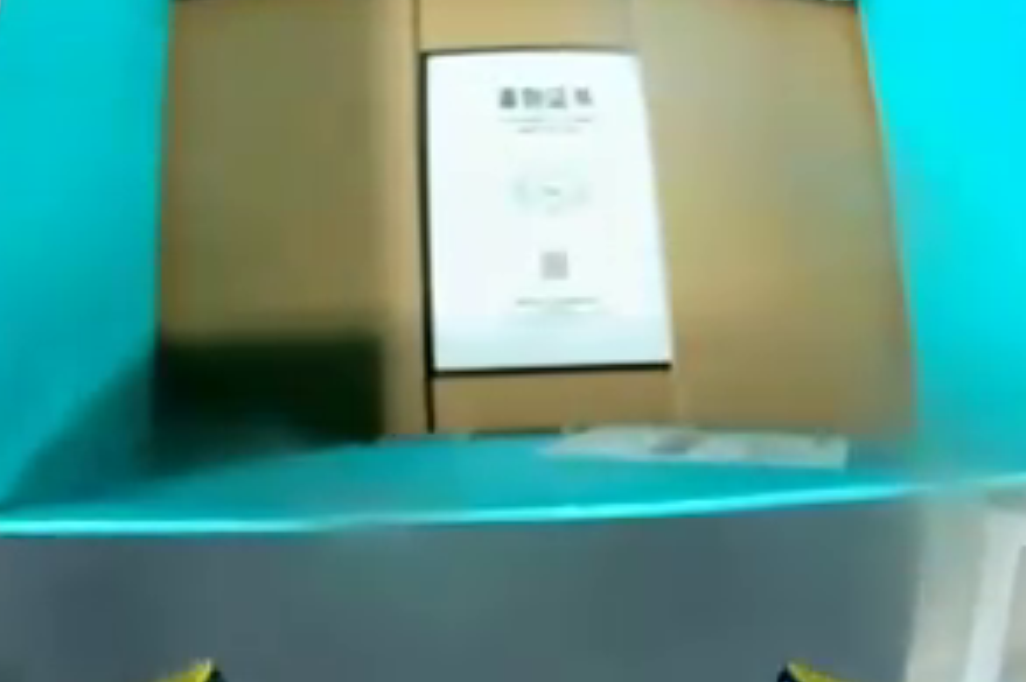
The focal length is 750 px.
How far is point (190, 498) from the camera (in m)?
0.22
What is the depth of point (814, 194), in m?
0.34
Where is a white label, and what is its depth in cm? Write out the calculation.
Position in the image: (541, 208)
Edges: (429, 213), (656, 206)
Size in pixels = sqrt((656 - 429)^2 + (213 - 206)^2) = 227 px
True size ≈ 11.0 cm
Depth = focal length * true size / size in pixels = 750 * 11.0 / 227 = 36.3 cm
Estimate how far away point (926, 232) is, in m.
0.32
